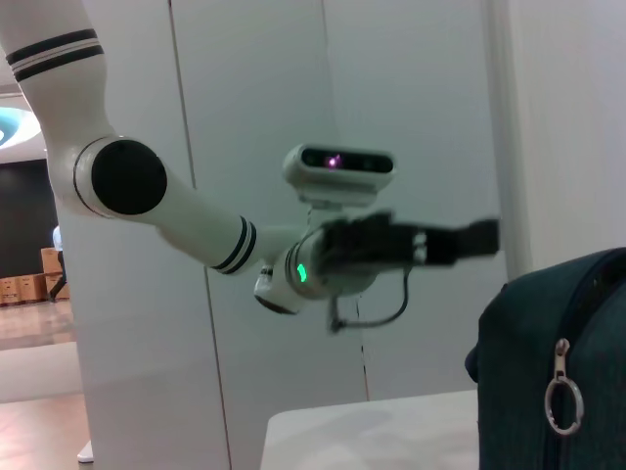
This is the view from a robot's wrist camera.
From where this photo was taken, how far away is the spot at pixel x=246, y=169? A rough figure will do.
around 5 feet
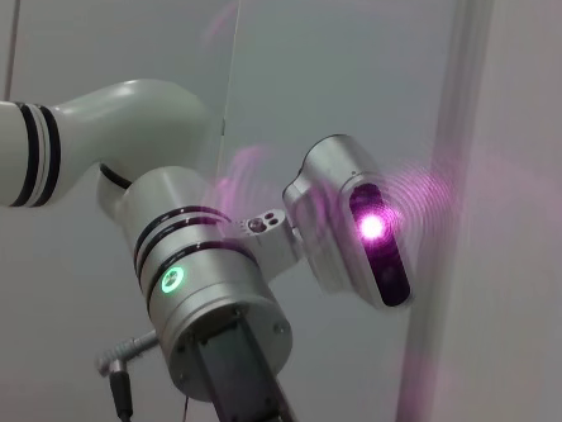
From where this photo was taken, how far away is the spot at pixel x=343, y=360? A rough figure will do.
around 5 feet
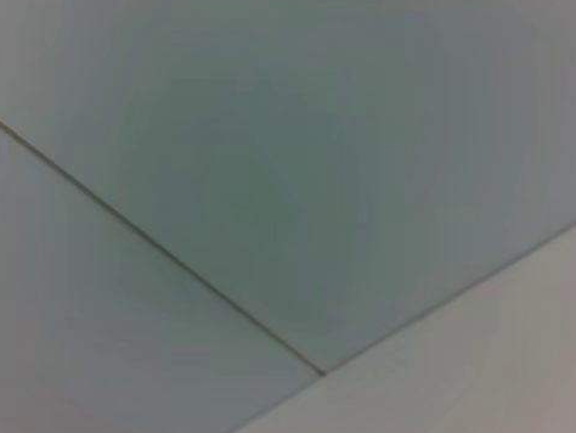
From where this photo was taken, how far away is the spot at pixel x=62, y=417? A rough figure will do.
around 2 feet
